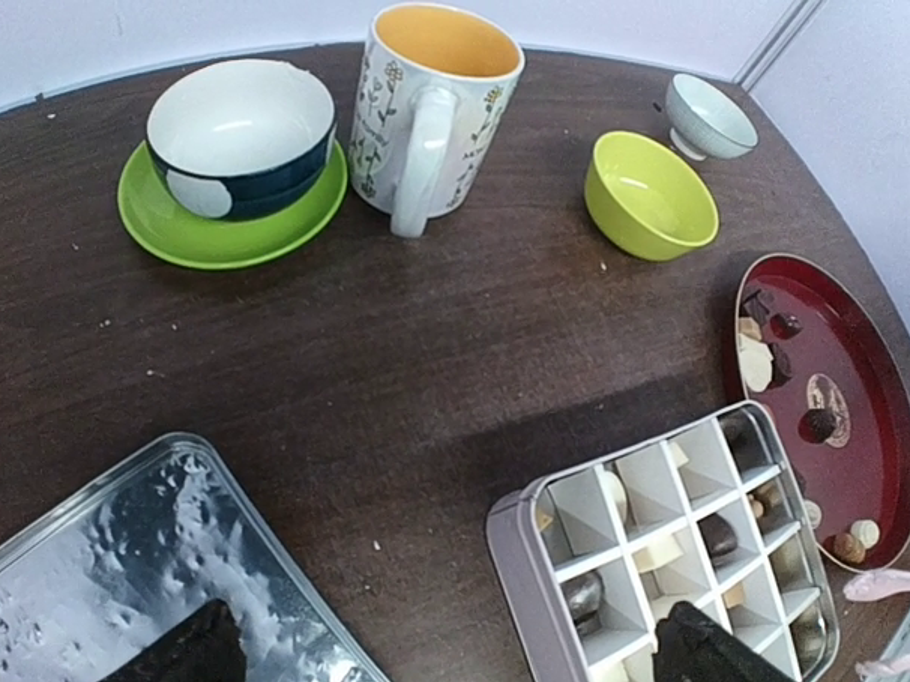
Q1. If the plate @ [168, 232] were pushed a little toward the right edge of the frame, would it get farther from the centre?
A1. No.

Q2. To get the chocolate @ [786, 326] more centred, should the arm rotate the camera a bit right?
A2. Yes.

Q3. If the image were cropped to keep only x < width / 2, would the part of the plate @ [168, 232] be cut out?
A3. No.

